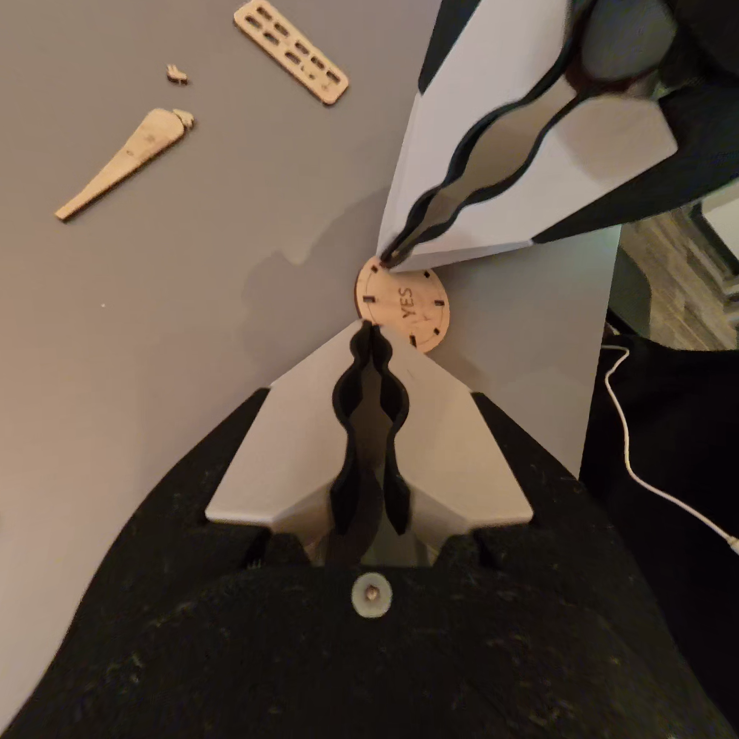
(1) Between the tapered wooden strip at (127, 160) and the round wooden disc at (404, 306), which is nearer the lens?
Solution: tapered wooden strip
(2) When you look at this photo, can you tell me which of the two, the spot at pixel (276, 179) or the grey table at (190, 351), is positioned farther away from the camera that took it?
Solution: spot at pixel (276, 179)
(3) Give the depth of the slotted wooden plate at (291, 50) relative to the camera. Give it in cm. Leave out the unit.
Solution: 16.4
(4) Report the depth value at the spot at pixel (25, 476). Give it in cm. Leave out the unit.
Solution: 9.7
(5) In this image, is the spot at pixel (285, 473) over 18 cm away from the camera? (yes/no)
Solution: no
(6) Is the spot at pixel (693, 611) more than 10 cm from where the picture was taken? (yes/no)
Solution: yes
(7) The spot at pixel (722, 314) and the spot at pixel (732, 162): which one is nearer to the camera?
Solution: spot at pixel (732, 162)
(8) Please report the distance between the lens and the spot at pixel (573, 193). Give it in cm. Leave out the unit.
Solution: 9.9
